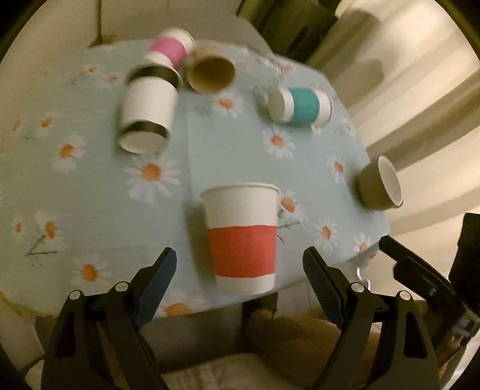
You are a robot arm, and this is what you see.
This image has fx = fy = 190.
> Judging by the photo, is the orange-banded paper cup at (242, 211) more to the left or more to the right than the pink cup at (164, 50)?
right
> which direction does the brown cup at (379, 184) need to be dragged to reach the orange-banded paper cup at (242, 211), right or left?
left
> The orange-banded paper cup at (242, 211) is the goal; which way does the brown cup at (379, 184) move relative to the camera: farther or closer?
closer
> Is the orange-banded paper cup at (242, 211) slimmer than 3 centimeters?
No.
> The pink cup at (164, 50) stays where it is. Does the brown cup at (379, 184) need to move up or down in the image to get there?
up
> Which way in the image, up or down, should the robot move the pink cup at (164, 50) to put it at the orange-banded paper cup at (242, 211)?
down
